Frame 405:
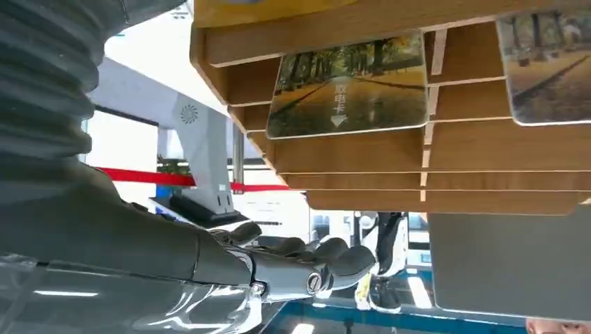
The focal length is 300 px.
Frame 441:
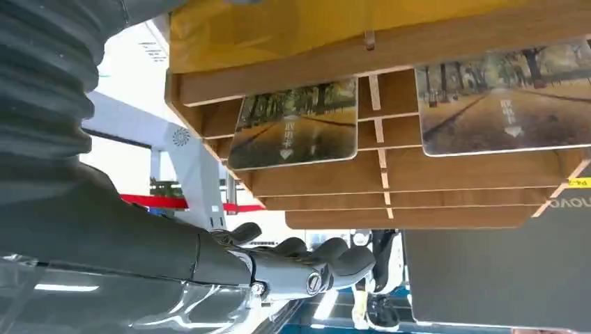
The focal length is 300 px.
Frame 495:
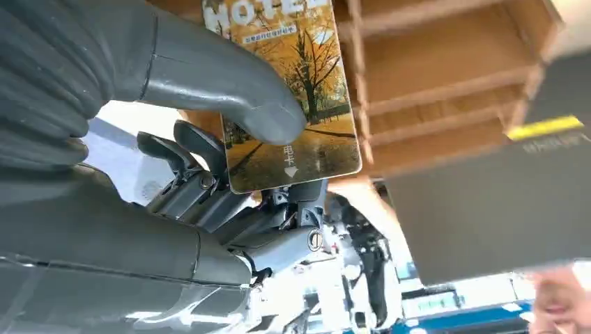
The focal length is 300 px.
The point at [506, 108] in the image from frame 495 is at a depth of 0.6 feet.
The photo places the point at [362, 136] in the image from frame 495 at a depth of 0.7 feet.
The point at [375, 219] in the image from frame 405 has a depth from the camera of 6.3 feet.
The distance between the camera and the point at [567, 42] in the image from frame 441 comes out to 0.3 feet.
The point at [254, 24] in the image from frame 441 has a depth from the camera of 0.5 feet.
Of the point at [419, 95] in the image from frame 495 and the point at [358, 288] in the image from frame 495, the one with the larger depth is the point at [358, 288] in the image from frame 495.
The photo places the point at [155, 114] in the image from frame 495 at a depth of 1.2 feet.
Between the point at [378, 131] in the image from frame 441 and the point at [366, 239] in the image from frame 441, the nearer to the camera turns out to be the point at [378, 131] in the image from frame 441.
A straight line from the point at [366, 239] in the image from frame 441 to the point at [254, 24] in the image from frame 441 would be 6.2 feet long.
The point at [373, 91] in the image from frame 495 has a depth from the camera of 0.6 feet.
